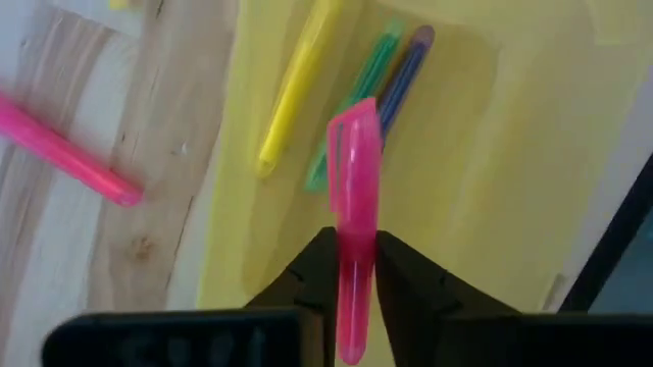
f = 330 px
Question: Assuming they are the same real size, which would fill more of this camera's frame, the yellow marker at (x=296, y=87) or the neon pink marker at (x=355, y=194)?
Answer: The neon pink marker.

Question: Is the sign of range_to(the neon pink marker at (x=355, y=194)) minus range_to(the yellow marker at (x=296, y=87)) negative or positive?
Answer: Negative.

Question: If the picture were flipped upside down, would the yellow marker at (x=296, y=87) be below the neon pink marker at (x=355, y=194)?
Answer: Yes.

